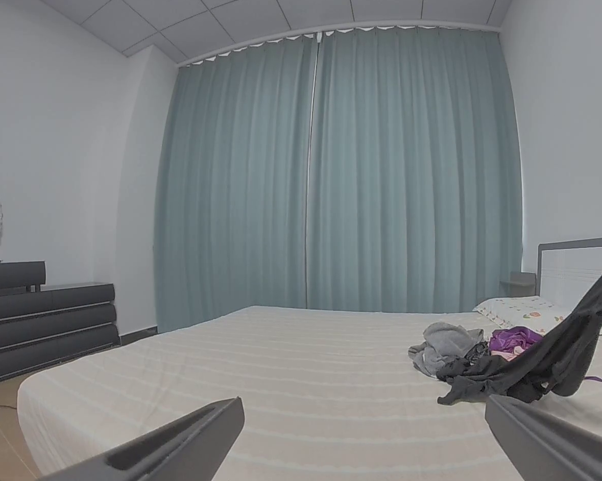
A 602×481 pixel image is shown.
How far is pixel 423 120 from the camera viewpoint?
1.874 meters

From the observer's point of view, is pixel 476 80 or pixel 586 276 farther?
pixel 476 80

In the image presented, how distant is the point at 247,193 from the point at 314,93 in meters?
1.031

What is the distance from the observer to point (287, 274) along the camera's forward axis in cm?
214.3

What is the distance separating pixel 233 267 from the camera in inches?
91.12

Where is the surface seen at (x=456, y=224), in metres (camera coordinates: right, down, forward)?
(1.135, -0.147, 1.737)

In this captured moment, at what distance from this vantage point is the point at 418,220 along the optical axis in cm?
183.5

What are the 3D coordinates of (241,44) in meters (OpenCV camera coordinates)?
(-0.696, -2.021, 2.478)

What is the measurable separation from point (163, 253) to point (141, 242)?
0.789 ft

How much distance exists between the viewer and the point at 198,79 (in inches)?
104.78

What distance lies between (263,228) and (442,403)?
193.6 cm

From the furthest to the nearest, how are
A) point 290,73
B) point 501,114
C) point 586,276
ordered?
point 290,73 > point 501,114 > point 586,276

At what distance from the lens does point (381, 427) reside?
41.9cm

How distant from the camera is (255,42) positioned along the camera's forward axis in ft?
8.010

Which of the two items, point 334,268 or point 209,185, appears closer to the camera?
point 334,268

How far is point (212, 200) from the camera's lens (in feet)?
7.962

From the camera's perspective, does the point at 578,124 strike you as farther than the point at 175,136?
No

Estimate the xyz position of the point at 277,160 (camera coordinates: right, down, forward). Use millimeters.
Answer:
(-213, -672, 2246)

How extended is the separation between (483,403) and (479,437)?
0.139 m

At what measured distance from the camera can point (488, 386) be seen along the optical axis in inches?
17.65

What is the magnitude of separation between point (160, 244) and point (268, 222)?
1.229 metres

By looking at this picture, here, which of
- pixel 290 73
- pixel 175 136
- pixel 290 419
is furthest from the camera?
pixel 175 136

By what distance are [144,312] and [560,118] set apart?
3668mm
